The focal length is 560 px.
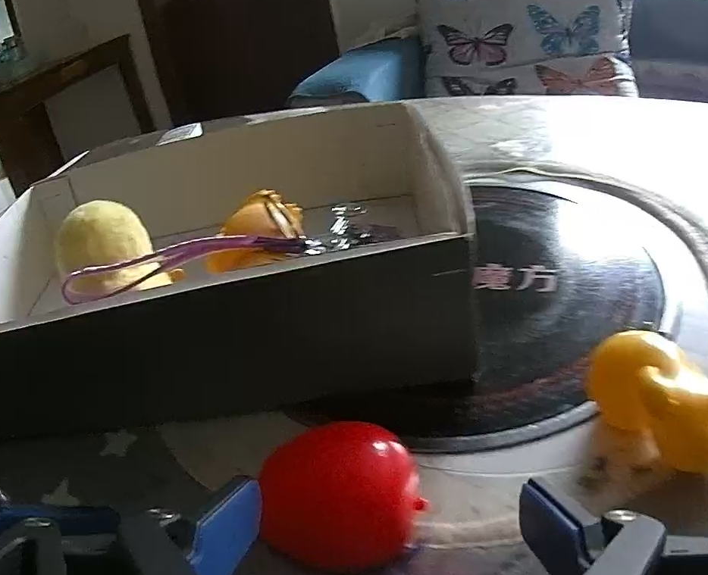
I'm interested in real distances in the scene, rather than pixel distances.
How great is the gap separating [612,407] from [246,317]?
0.141 m

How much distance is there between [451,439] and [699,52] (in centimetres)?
182.9

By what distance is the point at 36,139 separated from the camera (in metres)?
2.572

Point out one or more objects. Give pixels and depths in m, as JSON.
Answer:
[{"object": "red ball", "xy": [340, 497], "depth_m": 0.166}]

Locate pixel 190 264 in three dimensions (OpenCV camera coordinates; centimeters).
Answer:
(-10.7, -1.6, 35.8)

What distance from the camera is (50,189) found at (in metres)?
0.365

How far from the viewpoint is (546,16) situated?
140.1 centimetres

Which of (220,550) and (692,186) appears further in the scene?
(692,186)

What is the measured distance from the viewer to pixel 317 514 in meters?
0.166

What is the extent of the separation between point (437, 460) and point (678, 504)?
0.092m

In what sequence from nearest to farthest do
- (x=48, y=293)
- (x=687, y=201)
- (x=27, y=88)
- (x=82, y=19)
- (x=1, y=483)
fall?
(x=1, y=483)
(x=687, y=201)
(x=48, y=293)
(x=27, y=88)
(x=82, y=19)

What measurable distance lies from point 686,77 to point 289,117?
5.531ft

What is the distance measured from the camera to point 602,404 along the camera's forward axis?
7.64 inches

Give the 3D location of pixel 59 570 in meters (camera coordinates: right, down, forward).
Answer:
(-0.044, 0.040, 0.067)

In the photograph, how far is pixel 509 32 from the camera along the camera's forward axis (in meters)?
1.452

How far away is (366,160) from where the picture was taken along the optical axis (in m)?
0.372

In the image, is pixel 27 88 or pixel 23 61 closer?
pixel 27 88

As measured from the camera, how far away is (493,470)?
0.194 meters
